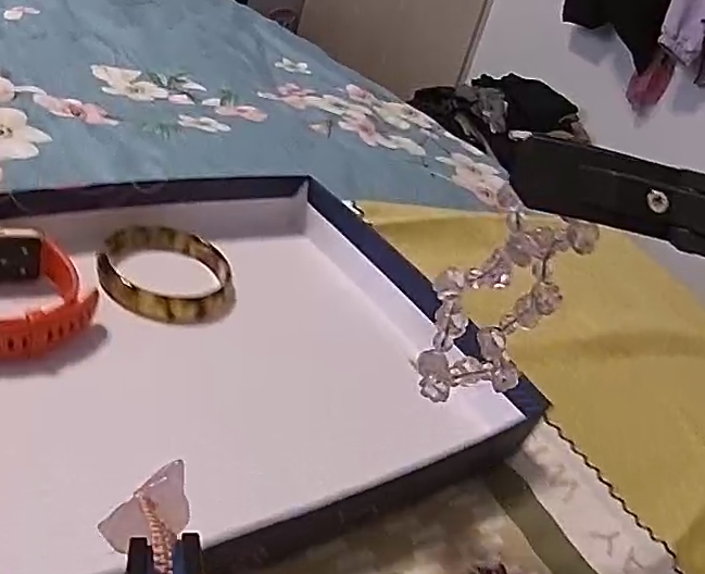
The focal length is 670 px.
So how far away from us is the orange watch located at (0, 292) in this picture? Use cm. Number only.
25.0
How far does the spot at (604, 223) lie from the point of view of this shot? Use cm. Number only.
16.4
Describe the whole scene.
A shallow box with a white inside holds a watch with a bright strap and a mottled bangle, while a string of clear beads hangs from a dark gripper arm at the right. A pale pink translucent piece on a braided cord is at another dark gripper tip near the bottom. Behind them are a floral bedspread and a pile of dark clothes.
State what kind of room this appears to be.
It appears to be a bedroom.
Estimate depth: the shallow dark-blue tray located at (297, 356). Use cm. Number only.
28.8
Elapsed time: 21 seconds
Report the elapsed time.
21 seconds
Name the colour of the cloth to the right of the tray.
Mustard yellow
